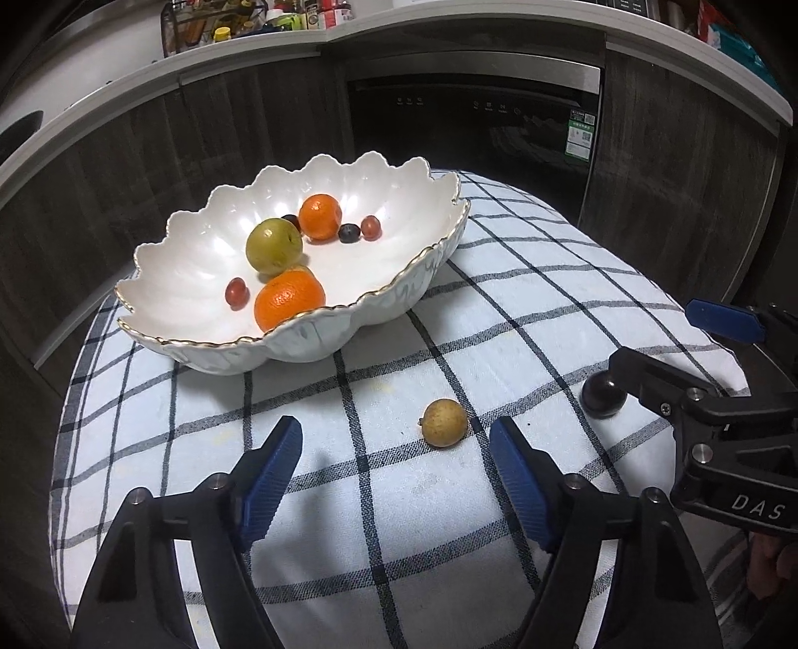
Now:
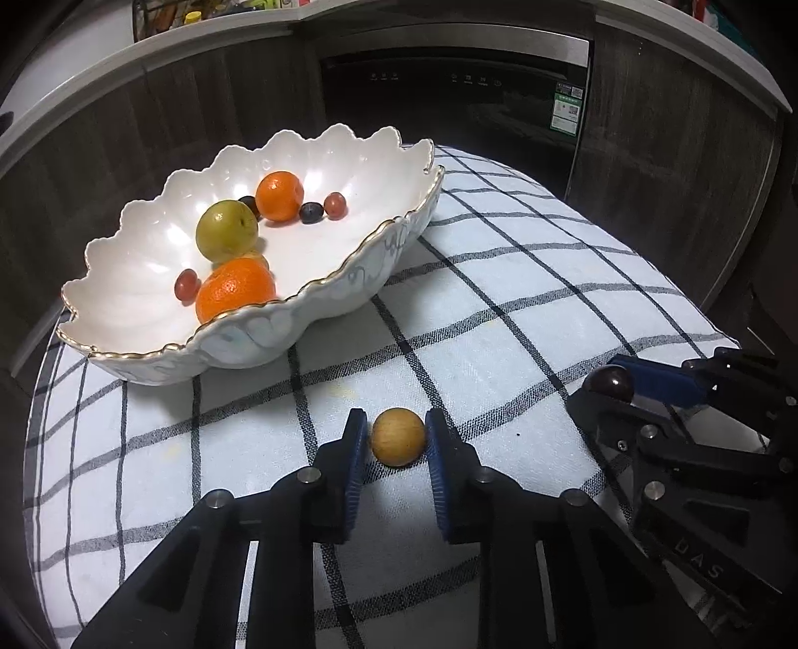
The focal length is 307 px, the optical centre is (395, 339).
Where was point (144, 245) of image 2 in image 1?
[191, 253]
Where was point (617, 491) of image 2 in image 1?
[613, 475]
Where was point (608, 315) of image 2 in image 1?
[609, 328]
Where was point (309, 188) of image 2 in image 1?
[346, 210]
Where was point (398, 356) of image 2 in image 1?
[429, 359]
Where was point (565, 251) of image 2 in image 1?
[574, 272]
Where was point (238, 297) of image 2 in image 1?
[296, 303]
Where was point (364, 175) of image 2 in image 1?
[396, 201]
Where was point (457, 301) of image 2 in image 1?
[479, 315]
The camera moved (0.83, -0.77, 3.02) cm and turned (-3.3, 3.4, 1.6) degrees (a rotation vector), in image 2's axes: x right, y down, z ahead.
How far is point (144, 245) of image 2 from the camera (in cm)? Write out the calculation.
Match in image 1: (191, 253)
Lens distortion: too large to triangulate
Depth ≈ 19.8 cm
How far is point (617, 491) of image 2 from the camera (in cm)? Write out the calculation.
Match in image 1: (613, 475)
Lens distortion: too large to triangulate
Depth ≈ 9.9 cm
